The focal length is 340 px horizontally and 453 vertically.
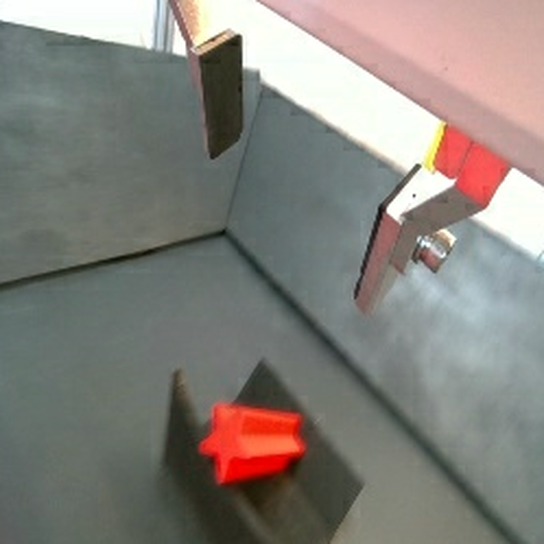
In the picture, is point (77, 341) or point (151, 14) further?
point (151, 14)

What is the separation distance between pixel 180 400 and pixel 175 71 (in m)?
0.392

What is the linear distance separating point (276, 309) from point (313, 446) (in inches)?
7.09

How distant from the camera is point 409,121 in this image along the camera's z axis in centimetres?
52.9

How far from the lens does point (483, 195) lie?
84 mm

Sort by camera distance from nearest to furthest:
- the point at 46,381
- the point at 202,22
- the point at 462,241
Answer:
the point at 202,22
the point at 46,381
the point at 462,241

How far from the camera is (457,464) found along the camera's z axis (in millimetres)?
341

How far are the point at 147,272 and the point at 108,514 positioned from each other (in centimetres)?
23.0

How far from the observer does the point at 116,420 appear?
283mm

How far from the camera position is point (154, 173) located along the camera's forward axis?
0.453 meters

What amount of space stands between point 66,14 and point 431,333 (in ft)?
3.003

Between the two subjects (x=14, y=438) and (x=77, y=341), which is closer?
(x=14, y=438)

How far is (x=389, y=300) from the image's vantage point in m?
0.414

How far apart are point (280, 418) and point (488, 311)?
266mm

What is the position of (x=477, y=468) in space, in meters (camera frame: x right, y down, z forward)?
(0.202, 0.145, 0.335)

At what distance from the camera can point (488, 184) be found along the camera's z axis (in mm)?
82

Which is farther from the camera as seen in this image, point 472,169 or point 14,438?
point 14,438

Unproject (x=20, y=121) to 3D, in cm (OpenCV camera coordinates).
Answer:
(-26.7, -12.0, 35.6)

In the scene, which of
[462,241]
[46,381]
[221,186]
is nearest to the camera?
[46,381]

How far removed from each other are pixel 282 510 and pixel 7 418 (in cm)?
22.0

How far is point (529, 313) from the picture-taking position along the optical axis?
0.367 meters

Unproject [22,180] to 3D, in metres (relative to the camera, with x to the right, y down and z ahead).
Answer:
(-0.261, -0.072, 0.352)

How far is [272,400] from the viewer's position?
311mm
